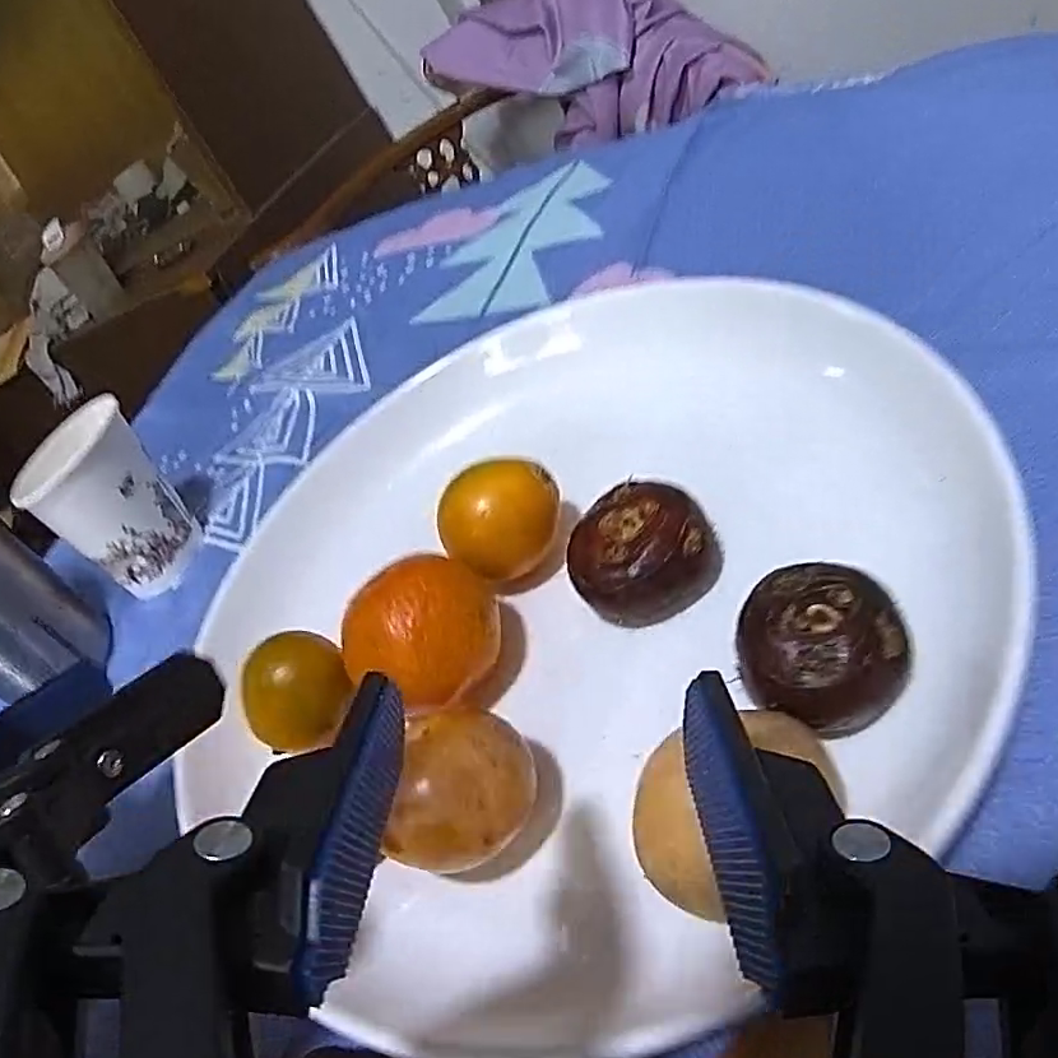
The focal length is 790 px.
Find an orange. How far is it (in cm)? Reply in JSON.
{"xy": [425, 617], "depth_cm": 20.4}
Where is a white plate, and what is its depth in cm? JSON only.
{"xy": [807, 422], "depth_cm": 23.2}
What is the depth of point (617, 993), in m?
0.141
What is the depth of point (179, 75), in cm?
91.5
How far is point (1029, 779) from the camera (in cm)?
14.8
